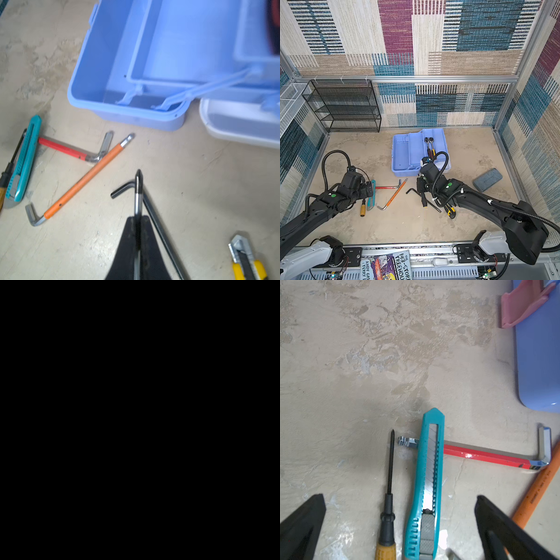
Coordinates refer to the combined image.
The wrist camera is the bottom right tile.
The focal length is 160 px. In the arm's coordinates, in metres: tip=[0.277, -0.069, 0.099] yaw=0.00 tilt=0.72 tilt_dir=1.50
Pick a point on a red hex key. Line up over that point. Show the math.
Red hex key: at (486, 454)
Spot straight below the gripper: (392, 484)
Offset right in the picture ≈ 0.108 m
Offset up in the picture ≈ 0.029 m
Picture right, in the arm's axes = (cos(yaw), sin(yaw)) = (cos(0.00), sin(0.00)) = (1.000, 0.000)
Picture up, in the arm's axes = (-sin(yaw), cos(yaw)) = (0.000, 1.000)
Move = offset right × picture right + offset up × picture up = 0.108 × (1.000, 0.000) + 0.029 × (0.000, 1.000) = (0.108, 0.029) m
New position = tip + move = (0.277, -0.069) + (0.108, 0.029) = (0.385, -0.040) m
Distance to move = √(0.108² + 0.029²) = 0.112 m
Lined up before the move (within 0.02 m)? 0.112 ≥ 0.02, so no
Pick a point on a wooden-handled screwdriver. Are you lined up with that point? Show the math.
Wooden-handled screwdriver: at (389, 474)
Spot straight below the gripper: (392, 484)
Offset right in the picture ≈ -0.003 m
Offset up in the picture ≈ 0.010 m
Picture right, in the arm's axes = (cos(yaw), sin(yaw)) = (cos(0.00), sin(0.00)) = (1.000, 0.000)
Picture up, in the arm's axes = (-sin(yaw), cos(yaw)) = (0.000, 1.000)
Move = offset right × picture right + offset up × picture up = -0.003 × (1.000, 0.000) + 0.010 × (0.000, 1.000) = (-0.003, 0.010) m
New position = tip + move = (0.277, -0.069) + (-0.003, 0.010) = (0.274, -0.059) m
Distance to move = √((-0.003)² + 0.010²) = 0.010 m
Lined up (within 0.02 m)? 0.010 < 0.02, so yes
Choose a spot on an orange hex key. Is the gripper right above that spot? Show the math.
Orange hex key: at (542, 481)
Spot straight below the gripper: (392, 484)
Offset right in the picture ≈ 0.171 m
Offset up in the picture ≈ 0.000 m
Picture right, in the arm's axes = (cos(yaw), sin(yaw)) = (cos(0.00), sin(0.00)) = (1.000, 0.000)
Picture up, in the arm's axes = (-sin(yaw), cos(yaw)) = (0.000, 1.000)
Move = offset right × picture right + offset up × picture up = 0.171 × (1.000, 0.000) + 0.000 × (0.000, 1.000) = (0.171, 0.000) m
New position = tip + move = (0.277, -0.069) + (0.171, 0.000) = (0.448, -0.069) m
Distance to move = √(0.171² + 0.000²) = 0.171 m
Lined up (within 0.02 m)? 0.171 ≥ 0.02, so no
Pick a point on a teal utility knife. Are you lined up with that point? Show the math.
Teal utility knife: at (427, 486)
Spot straight below the gripper: (392, 484)
Offset right in the picture ≈ 0.036 m
Offset up in the picture ≈ -0.001 m
Picture right, in the arm's axes = (cos(yaw), sin(yaw)) = (cos(0.00), sin(0.00)) = (1.000, 0.000)
Picture up, in the arm's axes = (-sin(yaw), cos(yaw)) = (0.000, 1.000)
Move = offset right × picture right + offset up × picture up = 0.036 × (1.000, 0.000) + (-0.001) × (0.000, 1.000) = (0.036, -0.001) m
New position = tip + move = (0.277, -0.069) + (0.036, -0.001) = (0.313, -0.070) m
Distance to move = √(0.036² + (-0.001)²) = 0.036 m
Lined up (within 0.02 m)? 0.036 ≥ 0.02, so no
